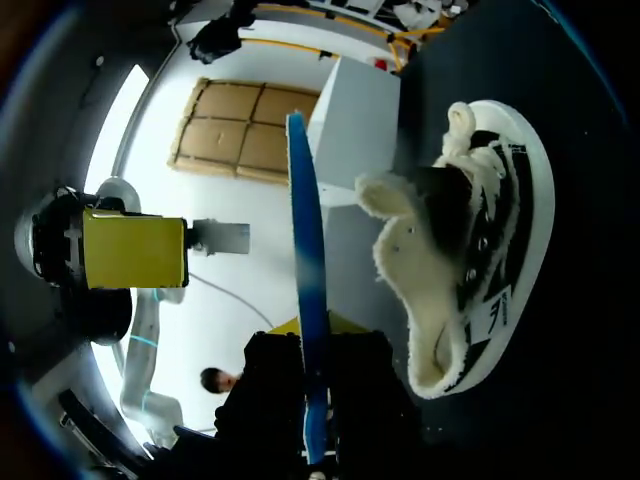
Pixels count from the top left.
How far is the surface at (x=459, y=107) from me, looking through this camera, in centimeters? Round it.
Approx. 10 centimeters.
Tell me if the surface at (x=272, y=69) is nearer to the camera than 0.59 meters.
No.
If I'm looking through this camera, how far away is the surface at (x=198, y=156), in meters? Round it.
Approx. 1.27 meters.
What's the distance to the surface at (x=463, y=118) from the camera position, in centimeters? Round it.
Approx. 10 centimeters.
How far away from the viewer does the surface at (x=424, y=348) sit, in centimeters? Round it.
Approx. 15 centimeters.
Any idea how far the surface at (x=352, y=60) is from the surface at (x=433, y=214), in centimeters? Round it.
Approx. 42 centimeters.
